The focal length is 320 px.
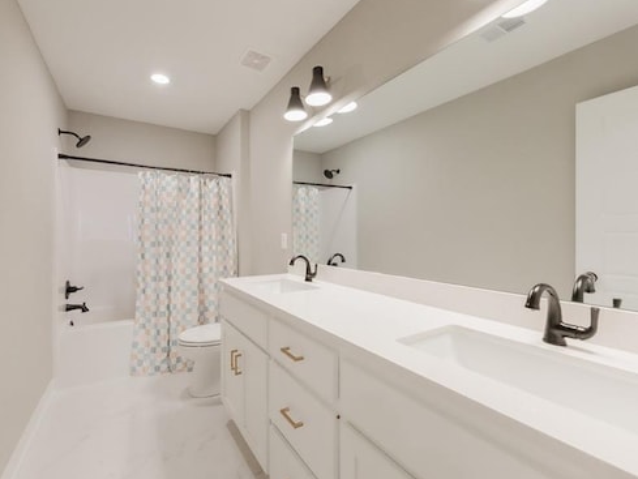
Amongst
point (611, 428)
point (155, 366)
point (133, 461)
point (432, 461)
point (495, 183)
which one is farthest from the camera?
point (155, 366)

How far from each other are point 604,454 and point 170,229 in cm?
284

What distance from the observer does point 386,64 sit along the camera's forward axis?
1.47 m

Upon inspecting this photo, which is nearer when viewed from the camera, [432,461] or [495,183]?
[432,461]

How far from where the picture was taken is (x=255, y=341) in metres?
1.41

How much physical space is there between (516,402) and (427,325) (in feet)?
1.55

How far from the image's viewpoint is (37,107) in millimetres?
1913

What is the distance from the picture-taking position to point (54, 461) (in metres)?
1.52

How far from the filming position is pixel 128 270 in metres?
3.18

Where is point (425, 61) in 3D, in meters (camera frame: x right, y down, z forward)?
(0.43, -0.71, 1.30)

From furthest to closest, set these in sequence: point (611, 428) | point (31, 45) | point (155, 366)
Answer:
point (155, 366) > point (31, 45) > point (611, 428)

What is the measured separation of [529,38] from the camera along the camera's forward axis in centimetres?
103

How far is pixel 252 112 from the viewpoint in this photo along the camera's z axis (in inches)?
110

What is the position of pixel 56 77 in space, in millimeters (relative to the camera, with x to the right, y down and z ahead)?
(-1903, -1169, 2298)

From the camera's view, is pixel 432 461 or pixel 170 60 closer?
pixel 432 461

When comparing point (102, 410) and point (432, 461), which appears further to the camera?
point (102, 410)

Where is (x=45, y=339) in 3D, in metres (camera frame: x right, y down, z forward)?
(-1.84, 0.68, 2.07)

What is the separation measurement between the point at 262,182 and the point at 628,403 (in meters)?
2.33

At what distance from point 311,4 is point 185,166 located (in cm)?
228

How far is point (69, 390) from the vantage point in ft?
7.38

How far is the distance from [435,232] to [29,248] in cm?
215

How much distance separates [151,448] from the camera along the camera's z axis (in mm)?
1641

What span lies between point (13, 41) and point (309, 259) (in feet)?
6.17
